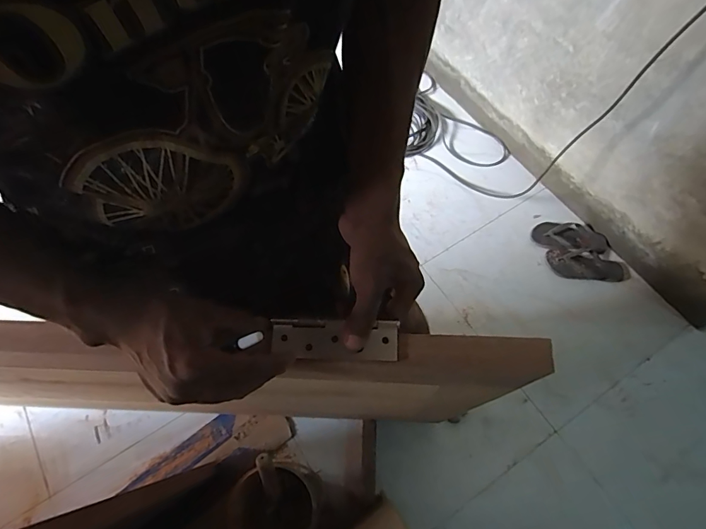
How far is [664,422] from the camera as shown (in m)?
1.111

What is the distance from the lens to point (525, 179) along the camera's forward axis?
144.0 cm

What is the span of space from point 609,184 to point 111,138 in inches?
51.07

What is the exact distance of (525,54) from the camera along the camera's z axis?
1.249 meters

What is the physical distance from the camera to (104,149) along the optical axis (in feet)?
0.877

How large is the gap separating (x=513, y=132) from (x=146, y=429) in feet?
4.766

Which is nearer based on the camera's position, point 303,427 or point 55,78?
point 55,78

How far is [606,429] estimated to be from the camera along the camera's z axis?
43.78 inches

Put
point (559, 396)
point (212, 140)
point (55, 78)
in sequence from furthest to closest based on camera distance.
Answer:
point (559, 396) > point (212, 140) > point (55, 78)

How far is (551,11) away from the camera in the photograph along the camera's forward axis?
1104mm

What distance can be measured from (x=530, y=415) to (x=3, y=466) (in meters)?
1.451

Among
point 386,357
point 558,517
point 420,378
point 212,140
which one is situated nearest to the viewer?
point 212,140

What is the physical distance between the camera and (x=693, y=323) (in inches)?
46.34

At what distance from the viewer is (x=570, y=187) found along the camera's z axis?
1.348 meters

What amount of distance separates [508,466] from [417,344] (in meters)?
0.865

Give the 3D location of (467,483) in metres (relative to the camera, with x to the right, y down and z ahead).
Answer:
(0.287, 0.551, 1.058)

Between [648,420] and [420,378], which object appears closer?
[420,378]

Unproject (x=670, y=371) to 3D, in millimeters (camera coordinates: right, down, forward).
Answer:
(876, 296, 1162)

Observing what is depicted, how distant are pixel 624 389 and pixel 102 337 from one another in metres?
1.266

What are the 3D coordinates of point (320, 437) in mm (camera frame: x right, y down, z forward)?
(-84, 452, 1105)

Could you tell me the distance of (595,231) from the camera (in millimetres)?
1334

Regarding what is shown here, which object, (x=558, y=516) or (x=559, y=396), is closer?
(x=558, y=516)

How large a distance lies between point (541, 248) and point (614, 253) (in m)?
0.215
